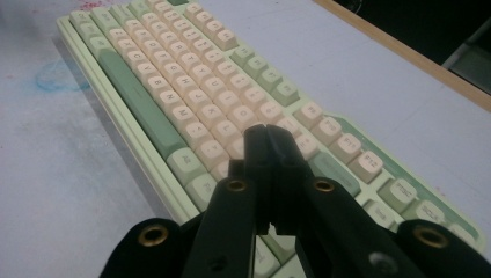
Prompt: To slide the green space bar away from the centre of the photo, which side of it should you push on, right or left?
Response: right

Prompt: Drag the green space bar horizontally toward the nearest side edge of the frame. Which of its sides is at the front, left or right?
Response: left

